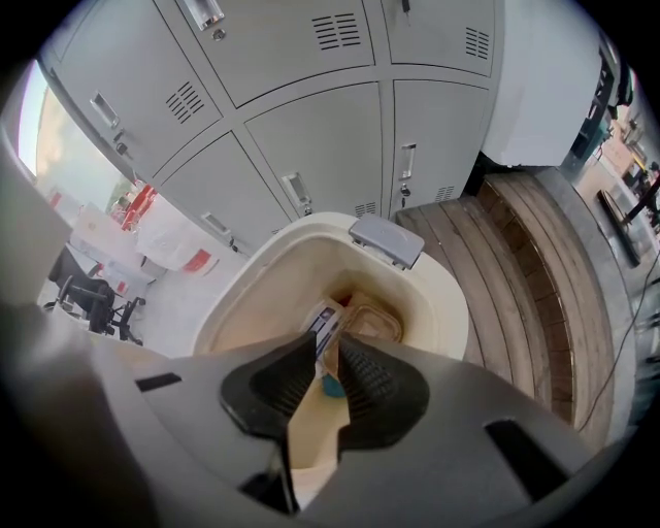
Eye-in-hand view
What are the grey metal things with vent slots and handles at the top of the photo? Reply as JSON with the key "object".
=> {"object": "lockers"}
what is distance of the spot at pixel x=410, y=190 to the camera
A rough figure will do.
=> 43 centimetres
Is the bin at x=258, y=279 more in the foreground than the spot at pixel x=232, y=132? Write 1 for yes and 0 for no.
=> 1
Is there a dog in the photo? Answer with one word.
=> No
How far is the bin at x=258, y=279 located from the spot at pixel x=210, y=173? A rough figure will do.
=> 33 centimetres
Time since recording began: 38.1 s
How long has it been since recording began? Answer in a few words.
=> 38.1 s
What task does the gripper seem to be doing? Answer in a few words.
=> Putting trash in a bin
